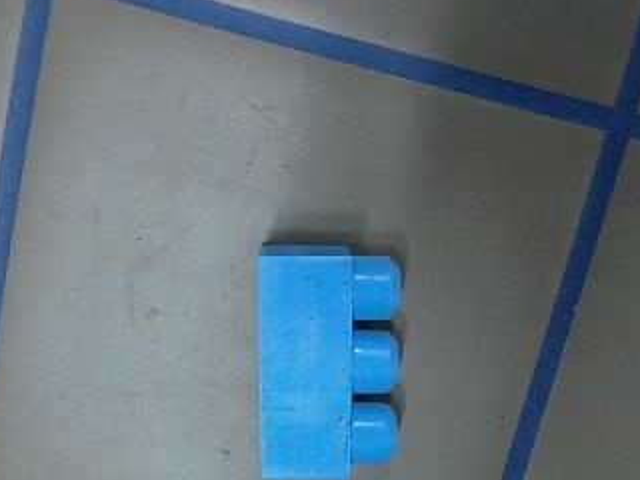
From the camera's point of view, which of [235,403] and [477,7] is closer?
[477,7]

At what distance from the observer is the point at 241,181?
39.3 centimetres

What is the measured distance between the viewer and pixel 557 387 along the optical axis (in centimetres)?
40.4

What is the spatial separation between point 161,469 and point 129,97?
0.531 ft

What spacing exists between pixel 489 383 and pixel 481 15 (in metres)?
0.15

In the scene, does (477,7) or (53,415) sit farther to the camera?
(53,415)

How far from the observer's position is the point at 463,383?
404 millimetres

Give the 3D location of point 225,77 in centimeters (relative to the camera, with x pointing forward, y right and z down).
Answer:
(38.7, -3.8, -6.6)

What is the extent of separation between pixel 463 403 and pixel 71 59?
219mm

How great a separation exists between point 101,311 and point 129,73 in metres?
0.10

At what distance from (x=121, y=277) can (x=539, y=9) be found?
205mm

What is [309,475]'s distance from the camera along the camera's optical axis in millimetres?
374

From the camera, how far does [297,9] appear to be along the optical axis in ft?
1.25

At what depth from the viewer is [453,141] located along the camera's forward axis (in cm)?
38.9

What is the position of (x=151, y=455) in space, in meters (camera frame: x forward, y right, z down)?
(0.410, -0.075, 0.096)

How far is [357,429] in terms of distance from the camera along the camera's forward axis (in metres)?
0.38

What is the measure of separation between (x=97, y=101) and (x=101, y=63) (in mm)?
15

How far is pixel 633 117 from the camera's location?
386 mm

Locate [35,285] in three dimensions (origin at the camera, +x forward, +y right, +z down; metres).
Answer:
(0.400, -0.121, 0.019)

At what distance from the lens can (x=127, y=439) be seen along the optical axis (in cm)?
40.9
